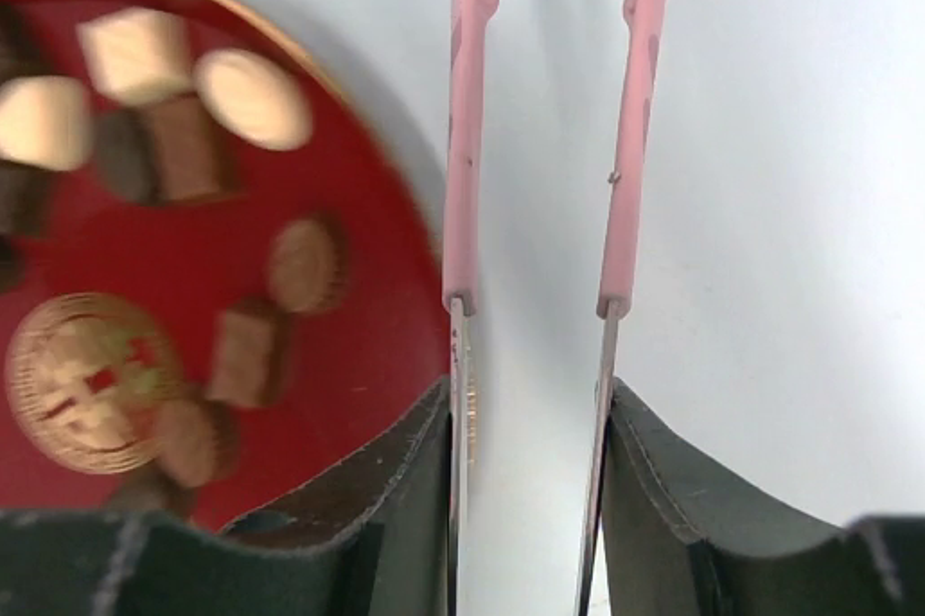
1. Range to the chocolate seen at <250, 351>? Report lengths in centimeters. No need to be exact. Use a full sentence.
The camera is separated from the chocolate seen at <250, 351> by 24 cm.
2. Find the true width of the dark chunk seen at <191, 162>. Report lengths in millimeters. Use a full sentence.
Width-wise, the dark chunk seen at <191, 162> comes in at 25 mm.
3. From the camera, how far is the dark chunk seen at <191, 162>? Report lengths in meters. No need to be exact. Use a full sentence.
The estimated depth of the dark chunk seen at <191, 162> from the camera is 0.23 m.
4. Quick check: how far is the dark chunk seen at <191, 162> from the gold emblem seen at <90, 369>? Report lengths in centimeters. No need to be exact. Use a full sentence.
The dark chunk seen at <191, 162> and the gold emblem seen at <90, 369> sit about 9 cm from each other.
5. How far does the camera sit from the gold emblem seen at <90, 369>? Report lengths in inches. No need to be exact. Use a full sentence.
The distance from the camera to the gold emblem seen at <90, 369> is 10 in.
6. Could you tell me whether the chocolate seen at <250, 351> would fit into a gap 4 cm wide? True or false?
true
